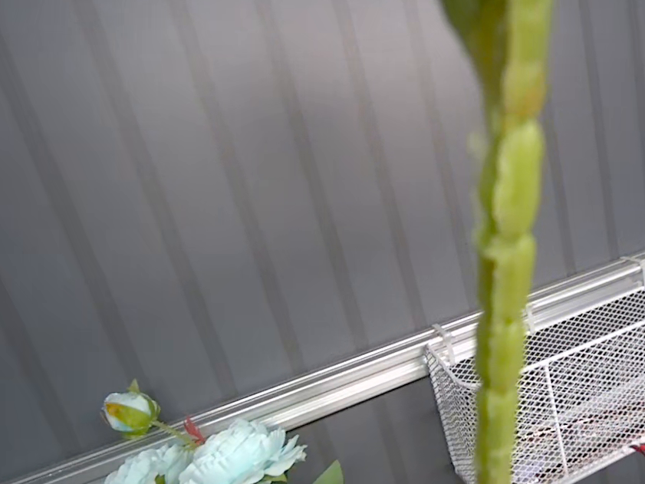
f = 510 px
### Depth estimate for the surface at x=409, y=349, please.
17.6 inches

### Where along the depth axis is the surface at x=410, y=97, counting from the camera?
17.8 inches

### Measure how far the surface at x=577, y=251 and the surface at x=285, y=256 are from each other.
11.1 inches

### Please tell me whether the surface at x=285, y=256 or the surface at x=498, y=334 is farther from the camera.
The surface at x=285, y=256

